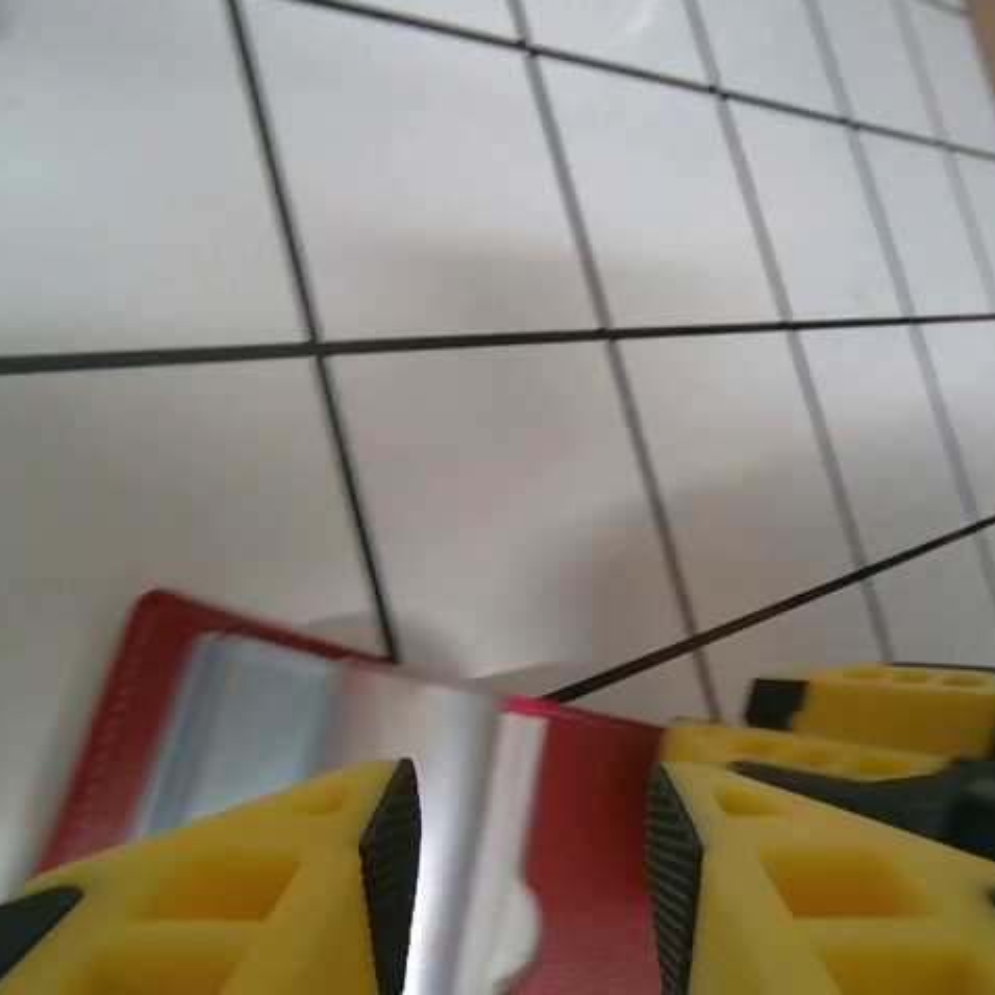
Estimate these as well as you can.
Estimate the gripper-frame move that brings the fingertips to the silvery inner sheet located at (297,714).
left: 0.050 m, down: 0.048 m, forward: 0.069 m
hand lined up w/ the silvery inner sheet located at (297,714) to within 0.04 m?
no
